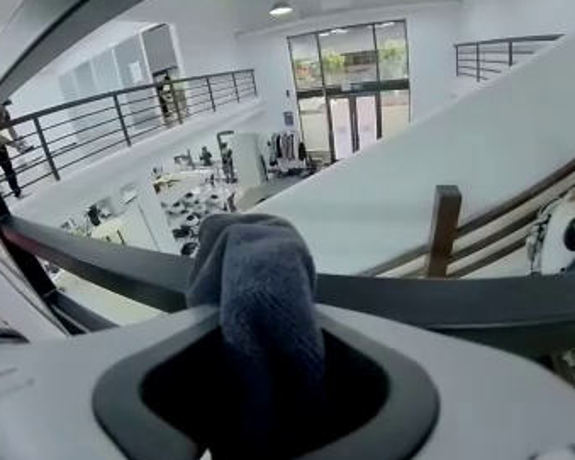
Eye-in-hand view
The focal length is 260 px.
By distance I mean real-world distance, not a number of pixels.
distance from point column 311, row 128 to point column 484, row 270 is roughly 22.7 ft
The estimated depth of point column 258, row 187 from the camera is 26.8 ft.
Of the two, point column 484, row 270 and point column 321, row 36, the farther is point column 321, row 36.
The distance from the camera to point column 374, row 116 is 22.6 ft.
